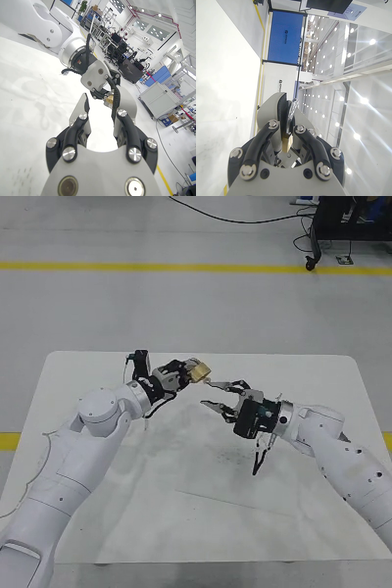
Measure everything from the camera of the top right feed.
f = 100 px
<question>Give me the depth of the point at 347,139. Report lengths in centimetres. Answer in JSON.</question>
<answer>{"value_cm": 668.1}</answer>
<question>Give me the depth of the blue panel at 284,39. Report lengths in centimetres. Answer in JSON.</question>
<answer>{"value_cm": 308.4}</answer>
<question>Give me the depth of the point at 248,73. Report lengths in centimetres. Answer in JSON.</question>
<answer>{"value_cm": 46.8}</answer>
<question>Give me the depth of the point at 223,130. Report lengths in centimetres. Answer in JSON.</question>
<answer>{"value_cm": 31.2}</answer>
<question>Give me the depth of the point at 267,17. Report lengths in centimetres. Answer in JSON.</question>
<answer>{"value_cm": 288.9}</answer>
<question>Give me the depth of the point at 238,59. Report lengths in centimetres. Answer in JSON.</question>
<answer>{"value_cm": 35.5}</answer>
